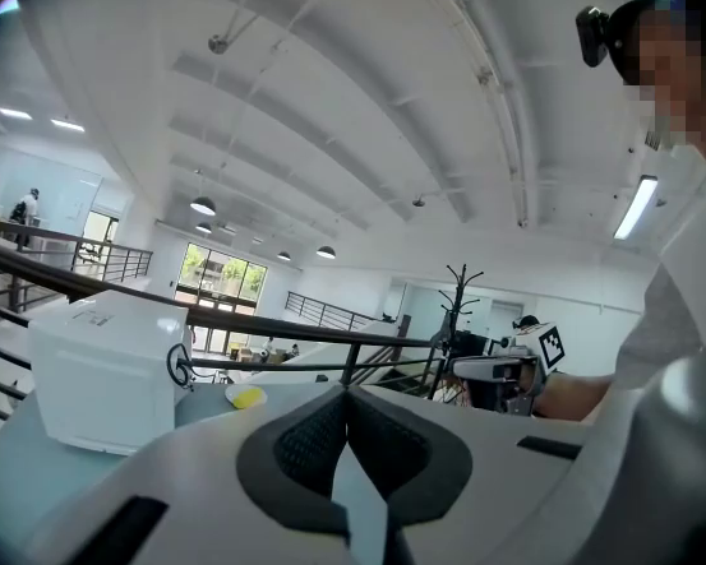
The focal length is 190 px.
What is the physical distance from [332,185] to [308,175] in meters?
0.607

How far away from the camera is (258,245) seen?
6596 millimetres

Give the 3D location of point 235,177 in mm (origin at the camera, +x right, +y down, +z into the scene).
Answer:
(-3045, -2806, 4256)

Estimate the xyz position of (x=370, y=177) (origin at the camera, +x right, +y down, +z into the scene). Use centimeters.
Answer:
(38.4, -218.1, 376.4)

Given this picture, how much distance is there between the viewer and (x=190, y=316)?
576 millimetres

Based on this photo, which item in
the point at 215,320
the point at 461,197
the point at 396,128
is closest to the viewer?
the point at 215,320

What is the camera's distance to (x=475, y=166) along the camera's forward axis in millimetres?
2513

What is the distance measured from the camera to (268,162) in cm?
372.5

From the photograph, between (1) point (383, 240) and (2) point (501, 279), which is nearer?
(2) point (501, 279)

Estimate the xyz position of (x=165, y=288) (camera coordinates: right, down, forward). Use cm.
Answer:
(-652.4, 13.8, 504.7)

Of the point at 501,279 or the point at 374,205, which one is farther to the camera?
the point at 374,205

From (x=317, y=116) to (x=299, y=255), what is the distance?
5.533 m

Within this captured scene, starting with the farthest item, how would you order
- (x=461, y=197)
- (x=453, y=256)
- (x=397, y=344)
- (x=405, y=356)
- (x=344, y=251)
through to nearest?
1. (x=344, y=251)
2. (x=405, y=356)
3. (x=453, y=256)
4. (x=461, y=197)
5. (x=397, y=344)

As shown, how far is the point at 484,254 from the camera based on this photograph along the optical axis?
381.4 centimetres

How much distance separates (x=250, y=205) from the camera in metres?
5.513

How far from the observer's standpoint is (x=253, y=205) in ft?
17.990

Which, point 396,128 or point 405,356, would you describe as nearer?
point 396,128

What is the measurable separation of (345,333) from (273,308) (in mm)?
6843

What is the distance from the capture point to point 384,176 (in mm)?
3596

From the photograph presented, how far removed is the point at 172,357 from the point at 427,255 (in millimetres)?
5027

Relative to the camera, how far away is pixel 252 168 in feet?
12.484

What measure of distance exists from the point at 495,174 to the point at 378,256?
144.10 inches

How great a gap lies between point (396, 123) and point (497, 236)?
3.193 meters
